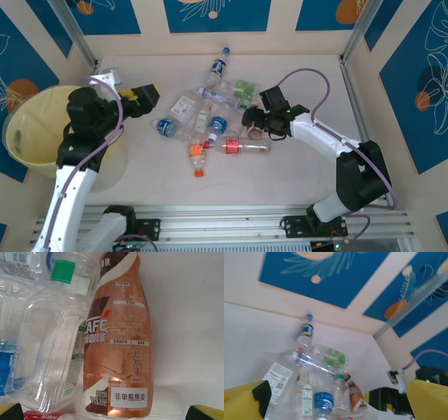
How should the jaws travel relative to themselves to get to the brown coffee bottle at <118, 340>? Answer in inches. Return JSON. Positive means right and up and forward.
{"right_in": 0.4, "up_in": 0.8, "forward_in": 1.8}
